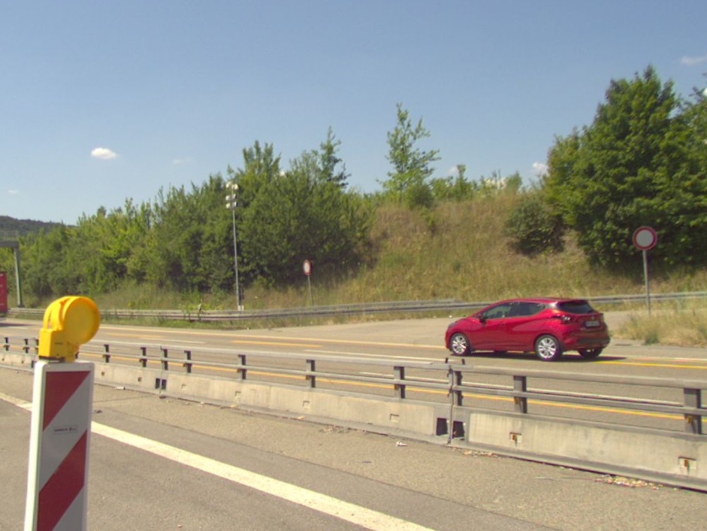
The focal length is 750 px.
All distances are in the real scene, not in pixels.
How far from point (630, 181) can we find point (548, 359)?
23400mm

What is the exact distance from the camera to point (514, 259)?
44.4m

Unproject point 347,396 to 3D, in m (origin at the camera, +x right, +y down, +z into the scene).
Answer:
(-0.09, 1.56, 9.26)

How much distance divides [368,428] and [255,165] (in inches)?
1800

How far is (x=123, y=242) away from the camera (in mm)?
65872

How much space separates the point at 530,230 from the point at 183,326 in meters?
20.0

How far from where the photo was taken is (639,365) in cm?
1836

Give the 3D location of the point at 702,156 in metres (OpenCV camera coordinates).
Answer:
(15.74, -4.83, 38.95)

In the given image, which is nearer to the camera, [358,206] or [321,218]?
[321,218]

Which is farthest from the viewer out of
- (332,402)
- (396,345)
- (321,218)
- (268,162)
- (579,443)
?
(268,162)

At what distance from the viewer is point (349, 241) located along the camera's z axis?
154 ft

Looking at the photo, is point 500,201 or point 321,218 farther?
point 500,201

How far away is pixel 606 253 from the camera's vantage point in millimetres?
39697

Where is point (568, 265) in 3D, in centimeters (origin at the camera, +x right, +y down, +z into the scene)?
(1099, 4, 4252)

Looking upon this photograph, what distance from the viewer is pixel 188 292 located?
172 feet

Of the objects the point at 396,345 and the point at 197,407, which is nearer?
the point at 197,407

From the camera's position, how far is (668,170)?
126ft

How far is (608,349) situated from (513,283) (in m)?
25.3

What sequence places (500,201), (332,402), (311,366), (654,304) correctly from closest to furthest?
(332,402) < (311,366) < (654,304) < (500,201)

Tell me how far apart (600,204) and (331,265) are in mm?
15508

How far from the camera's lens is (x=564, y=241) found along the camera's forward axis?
44.5 meters

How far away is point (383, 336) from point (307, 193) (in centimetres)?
1544

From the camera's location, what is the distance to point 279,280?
152 feet
